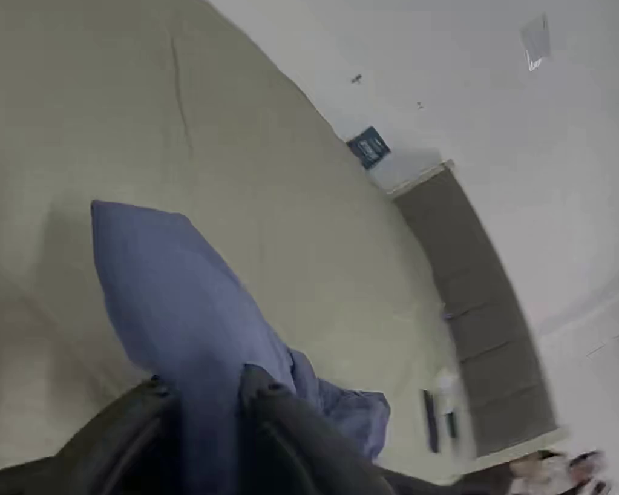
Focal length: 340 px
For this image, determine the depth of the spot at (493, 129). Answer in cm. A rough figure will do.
Roughly 146 cm.
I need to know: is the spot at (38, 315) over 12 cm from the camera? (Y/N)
Y.
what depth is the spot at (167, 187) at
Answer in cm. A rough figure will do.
Roughly 30 cm.
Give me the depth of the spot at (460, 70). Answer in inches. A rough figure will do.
Roughly 47 in.
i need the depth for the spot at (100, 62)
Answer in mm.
Roughly 281 mm.
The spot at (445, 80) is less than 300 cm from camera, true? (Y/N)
Y.
